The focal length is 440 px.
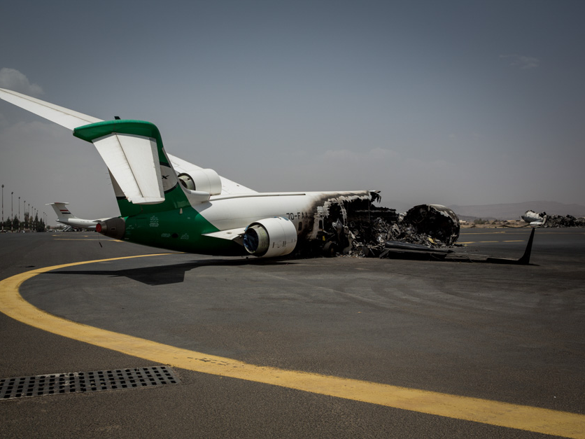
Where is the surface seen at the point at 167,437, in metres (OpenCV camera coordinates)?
(-1.07, 1.86, 3.71)

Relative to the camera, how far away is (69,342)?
257 inches

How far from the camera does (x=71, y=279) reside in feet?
44.4

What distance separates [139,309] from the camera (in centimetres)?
916

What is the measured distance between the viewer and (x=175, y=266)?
17.9 meters

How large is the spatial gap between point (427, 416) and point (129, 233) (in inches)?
549

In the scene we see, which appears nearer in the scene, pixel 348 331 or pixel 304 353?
pixel 304 353

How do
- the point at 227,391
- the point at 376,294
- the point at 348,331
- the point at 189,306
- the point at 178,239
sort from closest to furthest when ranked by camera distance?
the point at 227,391 < the point at 348,331 < the point at 189,306 < the point at 376,294 < the point at 178,239

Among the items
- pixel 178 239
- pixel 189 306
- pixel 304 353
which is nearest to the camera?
pixel 304 353

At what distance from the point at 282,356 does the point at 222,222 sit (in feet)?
42.9

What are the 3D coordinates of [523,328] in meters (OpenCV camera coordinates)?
(4.04, 1.91, 7.75)

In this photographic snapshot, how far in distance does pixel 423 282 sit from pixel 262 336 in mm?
7914

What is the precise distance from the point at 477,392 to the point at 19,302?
963 cm

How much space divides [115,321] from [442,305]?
6.89 meters

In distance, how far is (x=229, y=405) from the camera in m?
4.40

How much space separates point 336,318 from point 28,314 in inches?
239

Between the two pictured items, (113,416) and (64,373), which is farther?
(64,373)

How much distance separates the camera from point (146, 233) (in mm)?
16317

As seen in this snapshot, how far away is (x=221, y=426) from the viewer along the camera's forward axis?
392cm

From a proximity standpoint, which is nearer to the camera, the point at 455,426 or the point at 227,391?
the point at 455,426

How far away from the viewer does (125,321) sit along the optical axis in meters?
8.13

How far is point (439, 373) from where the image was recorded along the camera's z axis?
5.37 meters

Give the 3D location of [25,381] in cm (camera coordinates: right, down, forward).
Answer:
(-303, 184, 489)
